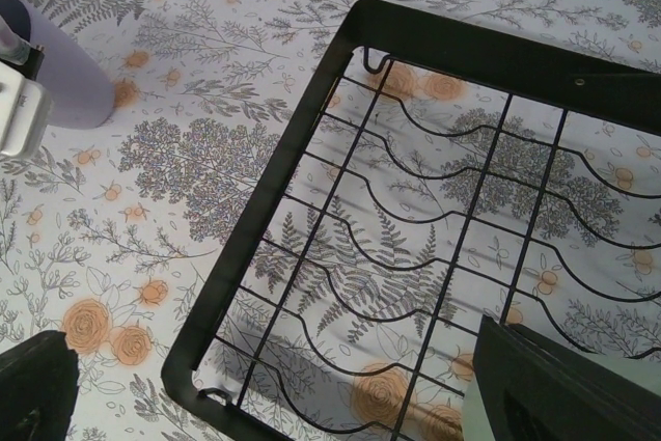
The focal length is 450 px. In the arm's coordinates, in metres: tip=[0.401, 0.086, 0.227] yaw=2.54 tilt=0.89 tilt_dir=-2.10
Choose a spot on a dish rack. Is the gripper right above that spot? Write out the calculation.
Dish rack: at (330, 331)
Where the gripper would land: (319, 388)
Gap right in the picture ≈ 0.009 m
Gap up in the picture ≈ 0.035 m
Picture right, in the arm's axes = (cos(yaw), sin(yaw)) = (cos(2.54), sin(2.54)) = (-0.824, 0.566)
Picture up, in the arm's axes = (-sin(yaw), cos(yaw)) = (-0.566, -0.824)
Move = gap right × picture right + gap up × picture up = 0.009 × (-0.824, 0.566) + 0.035 × (-0.566, -0.824) = (-0.027, -0.024) m
Target = tip + move = (0.401, 0.086) + (-0.027, -0.024) = (0.374, 0.062) m
Distance to move = √((-0.027)² + (-0.024)²) = 0.036 m
Lined up (within 0.02 m)? 0.036 ≥ 0.02, so no
